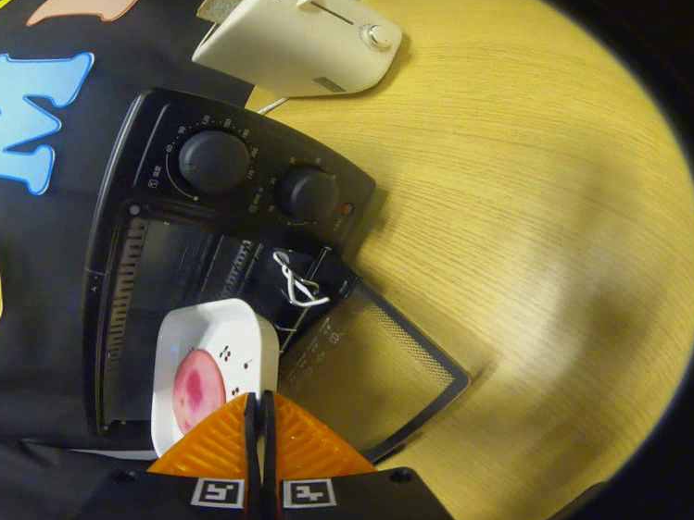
camera-nearest of the point at (384, 184) and the point at (160, 89) = the point at (160, 89)
camera-nearest of the point at (282, 228) and the point at (311, 125) = the point at (282, 228)
camera-nearest of the point at (132, 269) and the point at (444, 128) = the point at (132, 269)
depth reading for the point at (438, 263) = 18.5 centimetres
